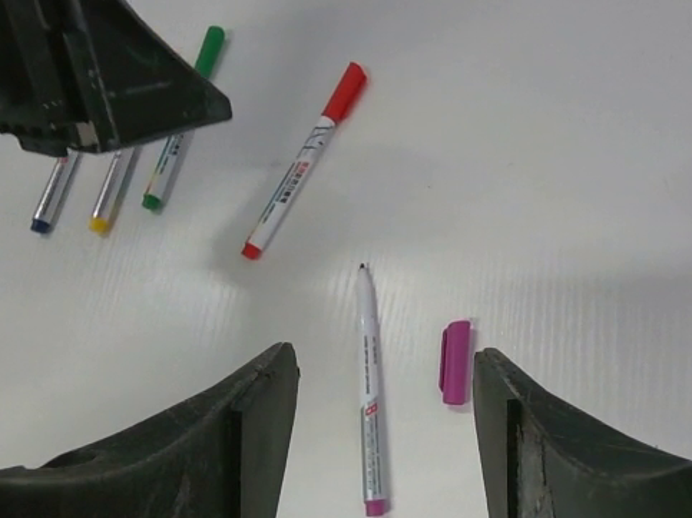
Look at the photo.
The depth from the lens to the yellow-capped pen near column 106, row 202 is 371 millimeters.
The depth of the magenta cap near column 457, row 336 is 285 millimeters.
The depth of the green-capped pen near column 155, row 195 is 362 millimeters.
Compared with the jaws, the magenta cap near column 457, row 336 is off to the right.
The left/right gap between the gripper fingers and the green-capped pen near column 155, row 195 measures 160 millimeters left.
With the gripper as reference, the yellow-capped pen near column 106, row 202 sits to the left.
